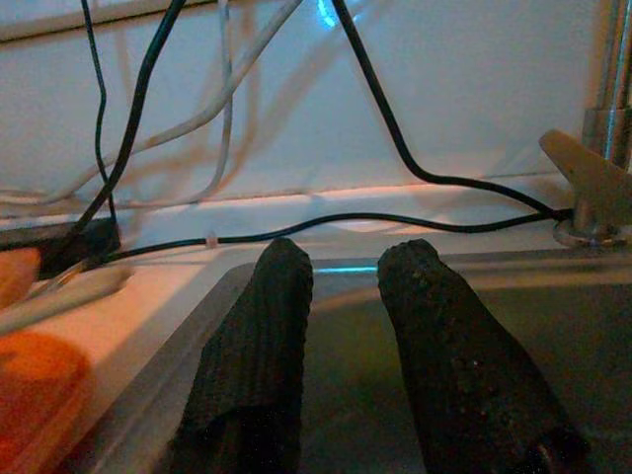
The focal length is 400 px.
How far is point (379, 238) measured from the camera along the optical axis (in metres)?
0.320

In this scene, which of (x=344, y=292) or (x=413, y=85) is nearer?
(x=344, y=292)

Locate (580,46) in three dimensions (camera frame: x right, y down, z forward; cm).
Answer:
(18.2, -12.8, 26.9)

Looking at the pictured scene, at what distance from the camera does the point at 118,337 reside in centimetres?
23.0

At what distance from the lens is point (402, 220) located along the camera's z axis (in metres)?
0.324

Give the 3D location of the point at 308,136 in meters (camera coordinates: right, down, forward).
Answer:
(-0.006, -0.080, 0.328)

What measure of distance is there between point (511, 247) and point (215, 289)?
0.688 feet

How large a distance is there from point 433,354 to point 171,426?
13.3 centimetres

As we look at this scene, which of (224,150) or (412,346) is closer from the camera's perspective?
(412,346)

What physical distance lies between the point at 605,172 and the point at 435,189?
0.118m

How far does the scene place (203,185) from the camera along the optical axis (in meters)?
0.359

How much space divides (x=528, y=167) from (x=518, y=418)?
29.6 centimetres

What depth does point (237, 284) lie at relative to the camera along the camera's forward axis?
0.272 meters

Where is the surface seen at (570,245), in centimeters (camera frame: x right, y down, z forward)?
(17.5, 0.8, 27.0)

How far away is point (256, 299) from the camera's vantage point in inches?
3.01

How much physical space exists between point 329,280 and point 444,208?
11.8 centimetres

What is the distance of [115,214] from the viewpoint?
0.361 metres

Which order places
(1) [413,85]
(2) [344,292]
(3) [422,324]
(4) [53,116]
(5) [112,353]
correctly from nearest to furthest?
(3) [422,324] → (5) [112,353] → (2) [344,292] → (1) [413,85] → (4) [53,116]

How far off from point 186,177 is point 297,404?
0.323 meters

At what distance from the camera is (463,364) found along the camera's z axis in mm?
61

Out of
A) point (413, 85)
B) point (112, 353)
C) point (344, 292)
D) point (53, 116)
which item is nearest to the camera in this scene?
point (112, 353)

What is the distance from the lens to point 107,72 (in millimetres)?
327

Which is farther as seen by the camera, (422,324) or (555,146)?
(555,146)
